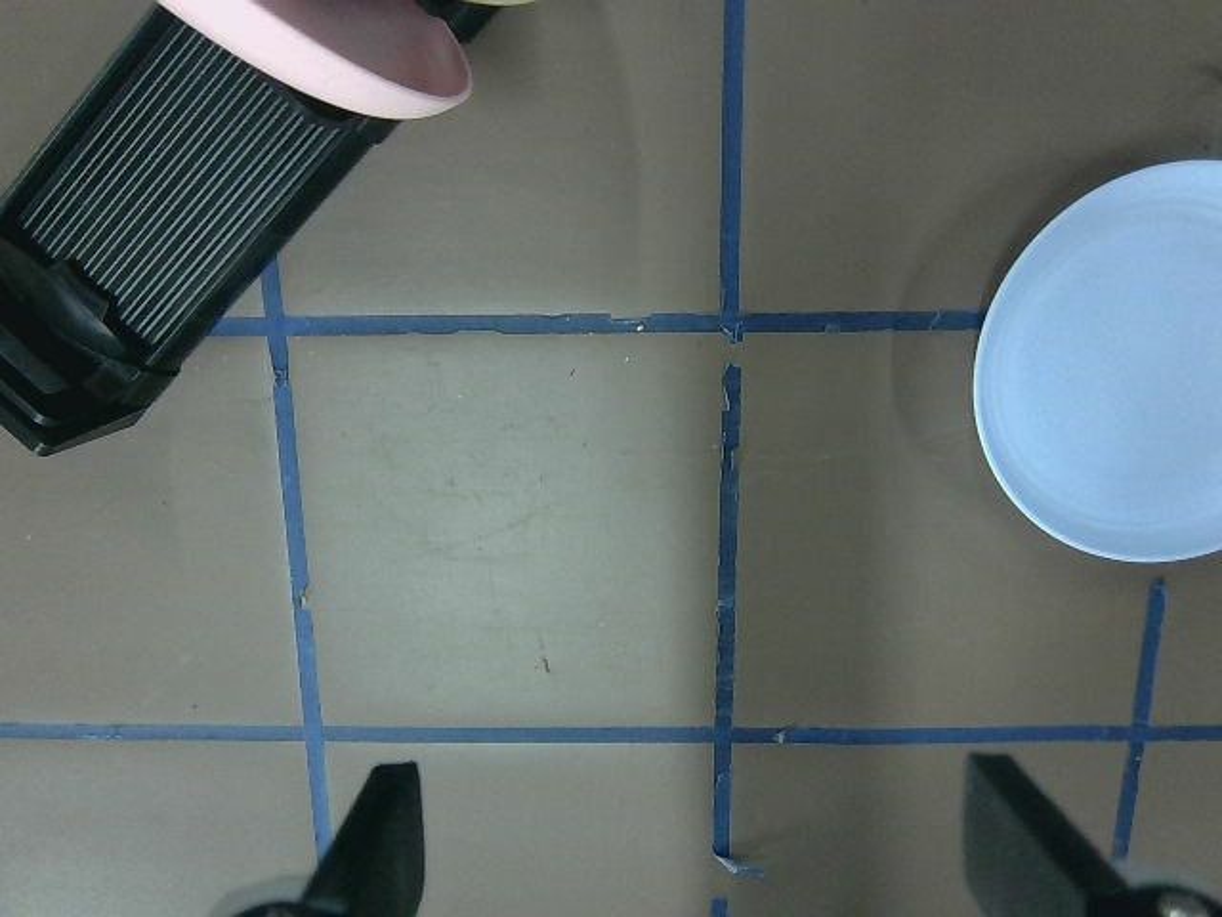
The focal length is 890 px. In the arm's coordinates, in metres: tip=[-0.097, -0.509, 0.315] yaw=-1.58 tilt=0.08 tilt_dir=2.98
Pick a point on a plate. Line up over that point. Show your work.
Plate: pixel (1100, 339)
Going straight down, the gripper lands at: (650, 451)
Error right in the image ~ 0.233 m
Error up in the image ~ 0.058 m
Image right, in the arm's axes = (cos(yaw), sin(yaw)) = (cos(-1.58), sin(-1.58)) = (-0.009, -1.000)
Image up, in the arm's axes = (-sin(yaw), cos(yaw)) = (1.000, -0.009)
Move = error right * image right + error up * image up = 0.233 * (-0.009, -1.000) + 0.058 * (1.000, -0.009) = (0.056, -0.234) m
New position = tip + move = (-0.097, -0.509) + (0.056, -0.234) = (-0.041, -0.743) m
Length of the move = sqrt(0.056**2 + (-0.234)**2) = 0.241 m
Lined up already (within 0.02 m)? 0.241 >= 0.02, so no
